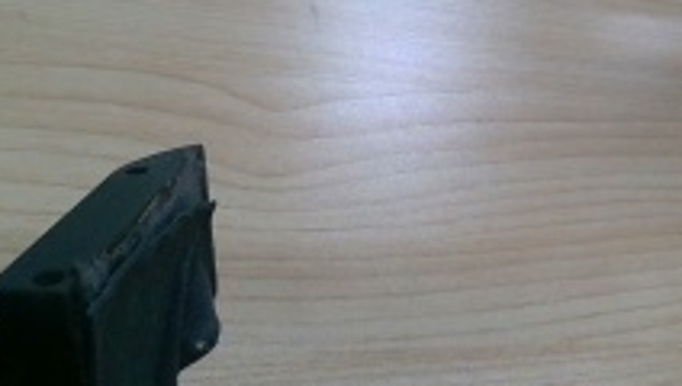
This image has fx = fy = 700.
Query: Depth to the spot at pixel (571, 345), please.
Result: 17.3 cm
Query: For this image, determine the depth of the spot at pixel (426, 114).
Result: 23.0 cm
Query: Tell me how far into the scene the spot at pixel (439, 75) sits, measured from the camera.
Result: 24.7 cm
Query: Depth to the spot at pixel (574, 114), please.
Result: 24.4 cm
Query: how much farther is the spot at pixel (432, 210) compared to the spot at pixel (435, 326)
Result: 2.8 cm
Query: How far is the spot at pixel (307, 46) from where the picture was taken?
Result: 24.7 cm
